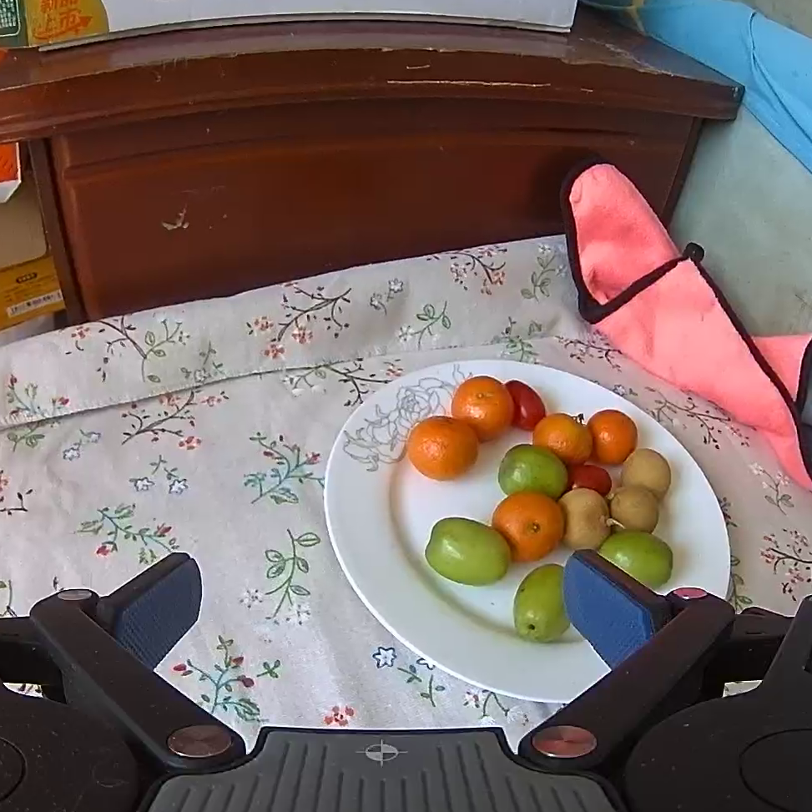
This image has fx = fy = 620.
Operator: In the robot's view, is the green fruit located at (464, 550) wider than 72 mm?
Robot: No
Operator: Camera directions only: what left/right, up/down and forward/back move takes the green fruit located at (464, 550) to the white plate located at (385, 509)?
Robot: Left: 32 mm, up: 12 mm, forward: 32 mm
